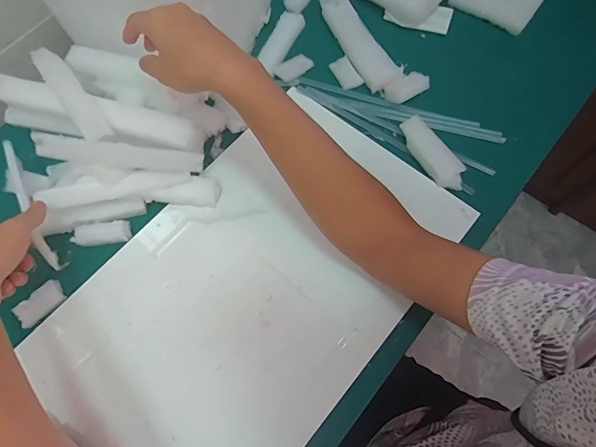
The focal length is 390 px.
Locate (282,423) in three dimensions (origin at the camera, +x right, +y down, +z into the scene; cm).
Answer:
(-1.5, 20.2, 39.9)

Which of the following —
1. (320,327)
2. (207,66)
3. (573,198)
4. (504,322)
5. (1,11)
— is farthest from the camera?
(573,198)

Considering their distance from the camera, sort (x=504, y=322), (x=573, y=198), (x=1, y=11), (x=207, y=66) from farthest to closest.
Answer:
(x=573, y=198) > (x=1, y=11) > (x=207, y=66) > (x=504, y=322)

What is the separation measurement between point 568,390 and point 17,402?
38.6 centimetres

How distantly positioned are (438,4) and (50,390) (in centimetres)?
71.2

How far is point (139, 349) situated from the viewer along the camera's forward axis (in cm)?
43.1

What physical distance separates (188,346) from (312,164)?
0.238 meters

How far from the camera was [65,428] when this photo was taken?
15.88 inches

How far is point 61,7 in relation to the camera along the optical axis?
46.4 cm

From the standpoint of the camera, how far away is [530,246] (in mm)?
1222

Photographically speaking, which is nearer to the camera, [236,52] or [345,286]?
[236,52]

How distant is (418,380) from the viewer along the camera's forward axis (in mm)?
583

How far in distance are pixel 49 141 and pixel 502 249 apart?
4.072ft

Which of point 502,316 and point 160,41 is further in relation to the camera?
point 160,41

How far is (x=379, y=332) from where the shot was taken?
423mm

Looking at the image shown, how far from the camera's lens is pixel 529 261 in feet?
3.998

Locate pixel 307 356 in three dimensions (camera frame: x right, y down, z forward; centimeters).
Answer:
(1.0, 14.2, 42.0)

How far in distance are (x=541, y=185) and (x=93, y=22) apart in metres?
1.208

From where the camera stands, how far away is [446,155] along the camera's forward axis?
1.573 feet

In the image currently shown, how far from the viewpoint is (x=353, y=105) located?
0.537m

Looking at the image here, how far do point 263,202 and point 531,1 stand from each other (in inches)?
20.21

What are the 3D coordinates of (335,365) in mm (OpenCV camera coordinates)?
(40, 151, 416)

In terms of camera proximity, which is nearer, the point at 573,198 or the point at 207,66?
the point at 207,66
